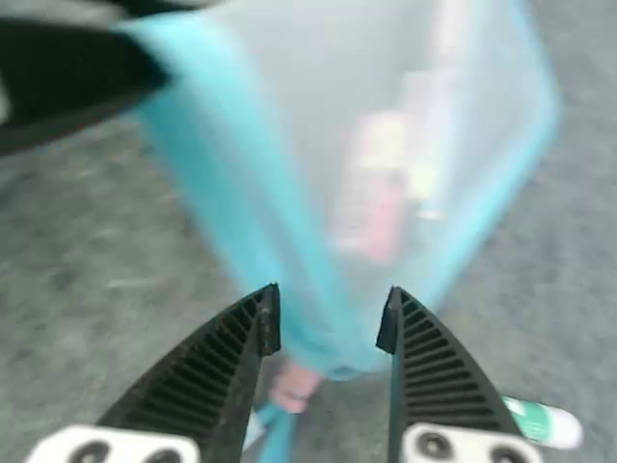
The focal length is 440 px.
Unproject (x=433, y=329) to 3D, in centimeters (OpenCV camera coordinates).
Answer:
(3.2, 2.5, 10.7)

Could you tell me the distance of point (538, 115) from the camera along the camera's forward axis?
0.833 ft

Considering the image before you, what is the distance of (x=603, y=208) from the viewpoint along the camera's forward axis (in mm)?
271

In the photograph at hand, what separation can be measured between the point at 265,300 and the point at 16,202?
104 mm

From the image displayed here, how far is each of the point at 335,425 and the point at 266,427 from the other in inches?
1.38

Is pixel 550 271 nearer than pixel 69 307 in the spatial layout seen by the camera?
No

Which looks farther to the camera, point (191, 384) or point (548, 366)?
point (548, 366)

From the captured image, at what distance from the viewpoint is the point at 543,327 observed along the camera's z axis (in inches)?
9.77

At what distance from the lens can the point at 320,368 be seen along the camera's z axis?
188 millimetres

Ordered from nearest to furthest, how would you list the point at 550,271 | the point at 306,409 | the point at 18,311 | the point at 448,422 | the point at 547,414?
the point at 448,422
the point at 18,311
the point at 306,409
the point at 547,414
the point at 550,271

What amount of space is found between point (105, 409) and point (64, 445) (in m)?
0.10

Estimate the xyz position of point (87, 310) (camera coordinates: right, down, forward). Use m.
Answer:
(-0.080, 0.031, 0.164)

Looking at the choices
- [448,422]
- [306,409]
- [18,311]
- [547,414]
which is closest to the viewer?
[448,422]

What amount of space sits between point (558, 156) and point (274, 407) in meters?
0.21

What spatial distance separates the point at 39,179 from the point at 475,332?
213 mm

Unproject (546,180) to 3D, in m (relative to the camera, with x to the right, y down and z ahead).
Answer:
(0.141, -0.026, 0.255)

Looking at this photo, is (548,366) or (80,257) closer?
(80,257)

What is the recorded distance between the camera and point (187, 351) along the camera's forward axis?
0.320 feet

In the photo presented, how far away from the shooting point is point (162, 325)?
0.17 meters

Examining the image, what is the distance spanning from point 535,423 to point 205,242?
187mm

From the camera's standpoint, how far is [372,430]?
207 millimetres

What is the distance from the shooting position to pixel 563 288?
25.5 cm

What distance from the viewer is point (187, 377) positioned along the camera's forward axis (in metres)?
0.09
